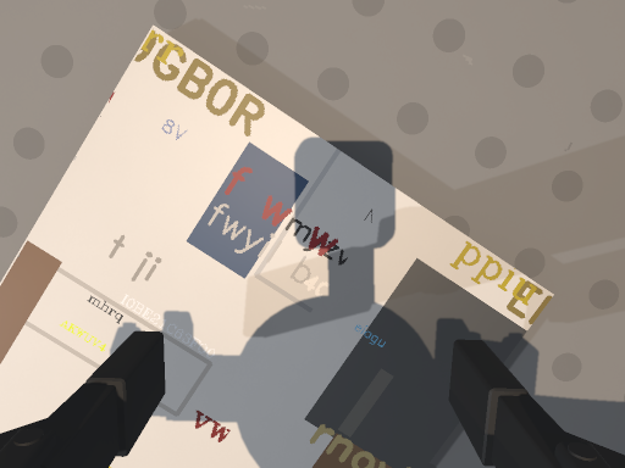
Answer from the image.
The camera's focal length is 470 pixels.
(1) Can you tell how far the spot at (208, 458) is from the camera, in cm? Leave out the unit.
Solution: 16.6
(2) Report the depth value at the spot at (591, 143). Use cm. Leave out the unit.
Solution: 16.4
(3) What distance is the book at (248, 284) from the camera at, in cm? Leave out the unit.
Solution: 15.8
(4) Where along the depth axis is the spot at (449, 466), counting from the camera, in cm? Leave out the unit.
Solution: 17.9
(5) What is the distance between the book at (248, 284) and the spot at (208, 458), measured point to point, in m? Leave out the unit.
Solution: 0.065
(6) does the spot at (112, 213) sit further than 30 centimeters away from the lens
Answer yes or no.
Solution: No
